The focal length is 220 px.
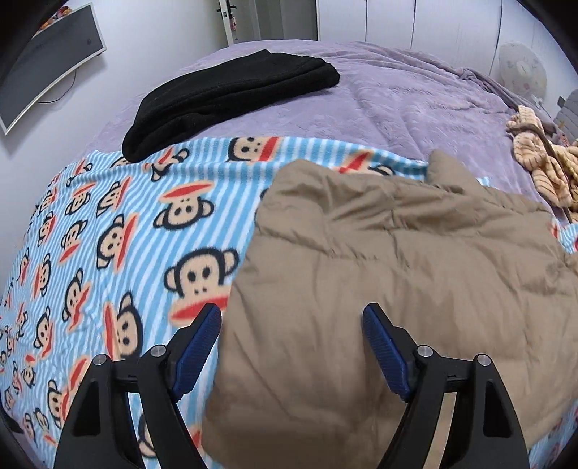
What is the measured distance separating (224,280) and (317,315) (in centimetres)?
10.1

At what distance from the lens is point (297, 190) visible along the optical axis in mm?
170

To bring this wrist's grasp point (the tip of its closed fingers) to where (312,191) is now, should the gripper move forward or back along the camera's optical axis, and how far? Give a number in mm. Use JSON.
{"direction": "forward", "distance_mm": 40}

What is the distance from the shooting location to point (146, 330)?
16.7cm

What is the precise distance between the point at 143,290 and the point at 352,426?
21.5 centimetres

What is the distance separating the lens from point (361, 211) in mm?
172

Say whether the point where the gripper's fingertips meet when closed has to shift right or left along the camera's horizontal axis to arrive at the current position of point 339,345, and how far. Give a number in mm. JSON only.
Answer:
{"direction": "right", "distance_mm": 28}

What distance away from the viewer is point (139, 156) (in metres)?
0.306

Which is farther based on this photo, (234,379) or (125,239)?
(125,239)

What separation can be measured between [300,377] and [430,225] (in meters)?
0.157

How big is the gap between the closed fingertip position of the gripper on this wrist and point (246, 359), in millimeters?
44

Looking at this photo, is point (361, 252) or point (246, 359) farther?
point (361, 252)

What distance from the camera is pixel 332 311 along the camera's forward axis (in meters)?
0.125

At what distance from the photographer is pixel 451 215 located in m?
0.161

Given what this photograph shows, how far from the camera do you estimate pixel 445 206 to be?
161 mm

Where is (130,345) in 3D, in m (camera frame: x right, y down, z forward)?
(-0.157, 0.097, 0.160)

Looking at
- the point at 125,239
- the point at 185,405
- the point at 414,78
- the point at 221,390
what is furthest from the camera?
the point at 414,78

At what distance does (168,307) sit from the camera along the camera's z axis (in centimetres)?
17.8

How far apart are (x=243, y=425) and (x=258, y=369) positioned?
0.135ft

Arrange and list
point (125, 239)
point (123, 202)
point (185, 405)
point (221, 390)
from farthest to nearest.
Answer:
point (123, 202)
point (125, 239)
point (185, 405)
point (221, 390)

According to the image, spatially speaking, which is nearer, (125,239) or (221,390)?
(221,390)

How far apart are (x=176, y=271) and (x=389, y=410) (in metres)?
0.211

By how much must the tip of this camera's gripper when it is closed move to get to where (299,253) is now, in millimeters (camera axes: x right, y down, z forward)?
(6, -30, 19)

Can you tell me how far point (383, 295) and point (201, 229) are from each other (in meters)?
0.186

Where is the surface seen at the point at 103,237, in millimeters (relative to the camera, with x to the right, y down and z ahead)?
(-253, -12, 221)

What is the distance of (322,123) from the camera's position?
32.4cm

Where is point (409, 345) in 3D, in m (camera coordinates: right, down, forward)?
(0.049, 0.040, 0.076)
